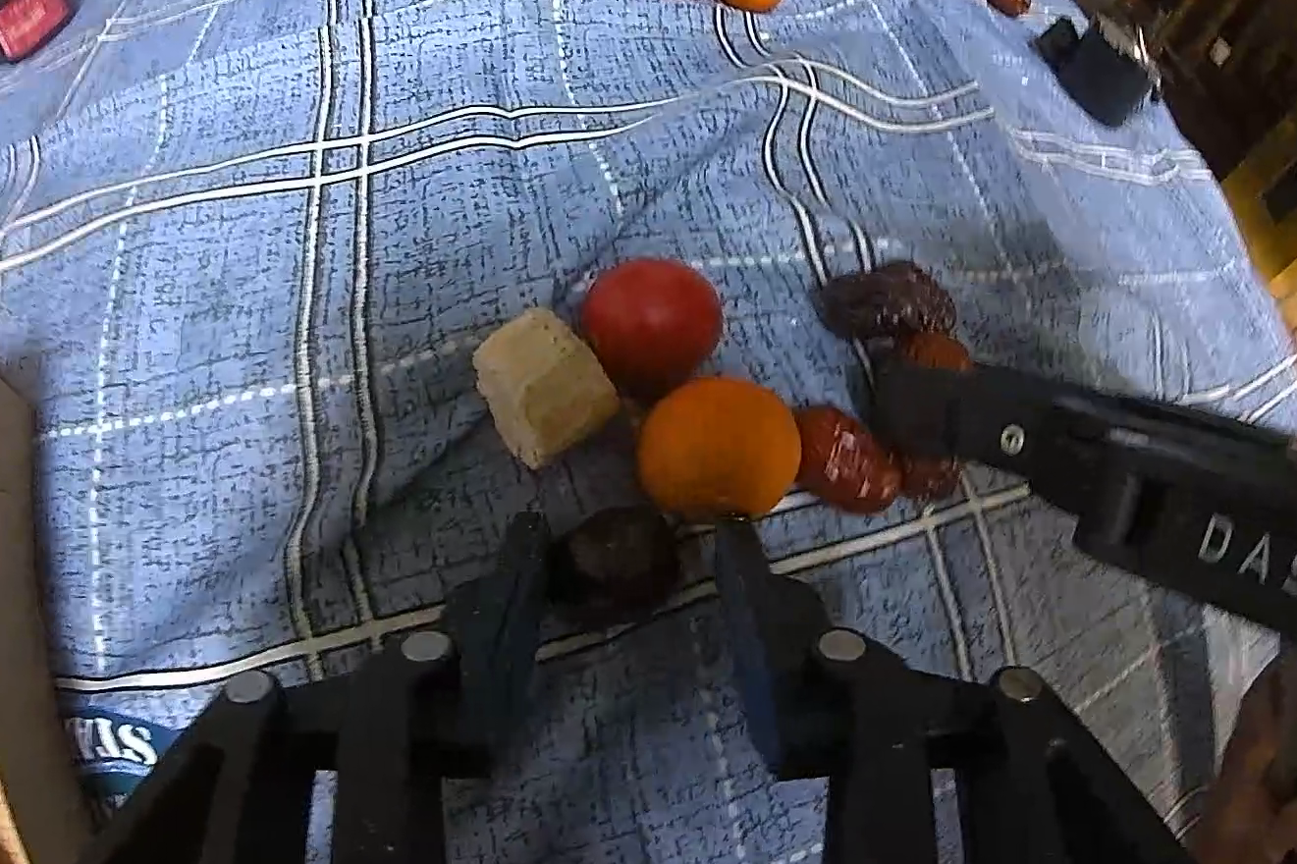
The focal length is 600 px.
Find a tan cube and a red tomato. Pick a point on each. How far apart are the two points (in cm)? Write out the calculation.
Tan cube: at (541, 387), depth ≈ 11.6 cm
Red tomato: at (650, 322), depth ≈ 13.0 cm
Gap across the image ≈ 2.5 cm
Depth gap = 13.0 − 11.6 = 1.4 cm
Total distance = √(gap across the image² + depth gap²) = √(2.5² + 1.4²) = 2.9 cm
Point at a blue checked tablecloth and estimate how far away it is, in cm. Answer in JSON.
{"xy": [243, 184], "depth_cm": 15.3}
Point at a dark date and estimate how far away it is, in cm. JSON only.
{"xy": [614, 562], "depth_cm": 10.9}
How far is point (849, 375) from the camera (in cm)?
15.7
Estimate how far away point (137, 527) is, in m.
0.107
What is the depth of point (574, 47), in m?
0.198
